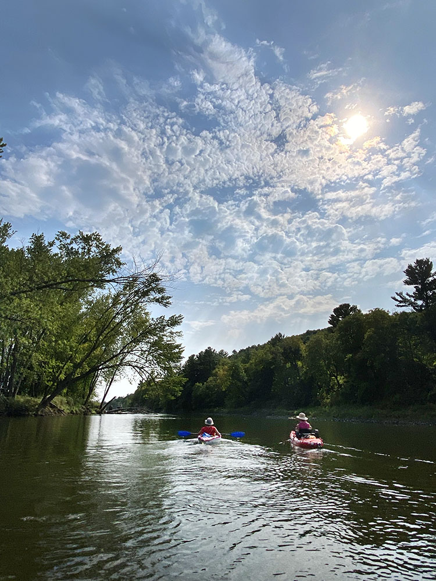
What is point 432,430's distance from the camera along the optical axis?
29281mm

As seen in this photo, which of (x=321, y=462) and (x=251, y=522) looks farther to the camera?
(x=321, y=462)

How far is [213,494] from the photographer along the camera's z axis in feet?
29.9

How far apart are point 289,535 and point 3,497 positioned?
6.22 m

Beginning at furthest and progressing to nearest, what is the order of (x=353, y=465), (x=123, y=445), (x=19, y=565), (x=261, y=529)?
1. (x=123, y=445)
2. (x=353, y=465)
3. (x=261, y=529)
4. (x=19, y=565)

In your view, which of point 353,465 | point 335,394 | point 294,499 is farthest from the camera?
point 335,394

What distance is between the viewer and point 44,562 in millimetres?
4953

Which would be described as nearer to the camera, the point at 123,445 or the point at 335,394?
the point at 123,445

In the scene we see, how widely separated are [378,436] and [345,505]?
18.6 m

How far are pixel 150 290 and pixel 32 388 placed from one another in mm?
39736

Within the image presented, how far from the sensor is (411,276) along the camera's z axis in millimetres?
45031

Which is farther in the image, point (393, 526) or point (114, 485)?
point (114, 485)

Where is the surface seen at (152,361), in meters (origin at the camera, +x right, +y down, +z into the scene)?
(-5.51, 5.95, 30.52)

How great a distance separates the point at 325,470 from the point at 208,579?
30.4ft

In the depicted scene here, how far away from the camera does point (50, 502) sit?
25.6 ft

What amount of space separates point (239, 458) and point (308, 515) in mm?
7857

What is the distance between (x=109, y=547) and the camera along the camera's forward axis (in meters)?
5.55

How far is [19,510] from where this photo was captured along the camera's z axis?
7105 mm

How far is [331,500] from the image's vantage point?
8797 millimetres

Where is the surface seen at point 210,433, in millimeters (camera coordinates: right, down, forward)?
(-442, 8032, 20375)

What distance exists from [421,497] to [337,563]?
16.8 feet

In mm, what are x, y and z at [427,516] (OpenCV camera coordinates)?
(4387, 4740, 7578)

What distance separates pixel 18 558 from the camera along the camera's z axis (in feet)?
16.5
